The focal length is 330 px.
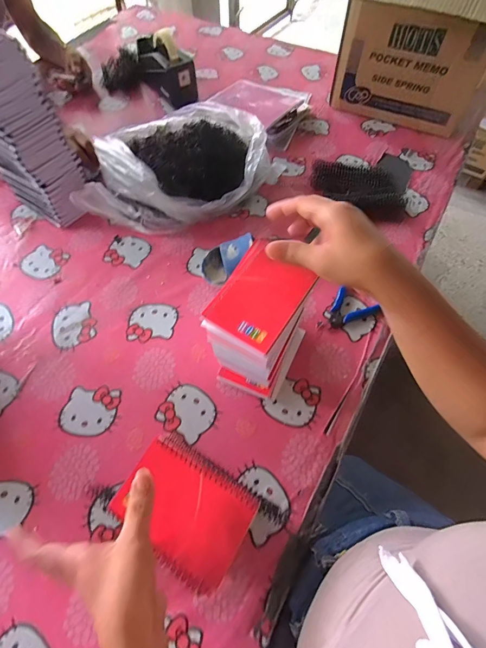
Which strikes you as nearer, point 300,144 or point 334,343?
point 334,343

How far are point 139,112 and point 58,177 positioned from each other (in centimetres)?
42.0

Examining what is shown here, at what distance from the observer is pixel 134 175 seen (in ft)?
1.984

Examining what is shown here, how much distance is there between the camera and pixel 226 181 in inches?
24.85

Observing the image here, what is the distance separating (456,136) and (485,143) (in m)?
1.351

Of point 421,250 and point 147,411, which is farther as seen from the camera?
point 421,250

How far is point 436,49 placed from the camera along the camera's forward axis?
679 millimetres

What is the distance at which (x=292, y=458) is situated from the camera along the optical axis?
445 mm

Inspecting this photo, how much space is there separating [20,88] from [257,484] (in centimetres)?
65.9

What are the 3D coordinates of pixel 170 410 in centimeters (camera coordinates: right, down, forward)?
(-10.7, 12.6, 48.2)

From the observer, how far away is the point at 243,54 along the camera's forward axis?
100.2 centimetres

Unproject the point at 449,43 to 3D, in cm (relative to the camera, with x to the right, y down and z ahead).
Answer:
(40.9, -55.5, 65.4)

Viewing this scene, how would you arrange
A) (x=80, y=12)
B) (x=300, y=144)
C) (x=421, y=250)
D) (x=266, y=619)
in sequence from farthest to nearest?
(x=80, y=12) > (x=300, y=144) > (x=421, y=250) > (x=266, y=619)

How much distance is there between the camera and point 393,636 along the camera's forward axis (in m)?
0.189

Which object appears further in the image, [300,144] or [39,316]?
[300,144]

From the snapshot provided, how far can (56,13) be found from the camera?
164.3cm

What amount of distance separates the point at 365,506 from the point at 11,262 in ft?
2.415

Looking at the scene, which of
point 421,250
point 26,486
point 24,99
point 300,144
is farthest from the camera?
point 300,144

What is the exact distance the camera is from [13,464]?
449mm

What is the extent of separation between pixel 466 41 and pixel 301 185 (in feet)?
1.298

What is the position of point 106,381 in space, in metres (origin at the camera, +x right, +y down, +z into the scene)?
(-0.208, 0.087, 0.501)

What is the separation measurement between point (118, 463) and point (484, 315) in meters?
1.789

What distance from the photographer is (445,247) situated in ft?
5.794
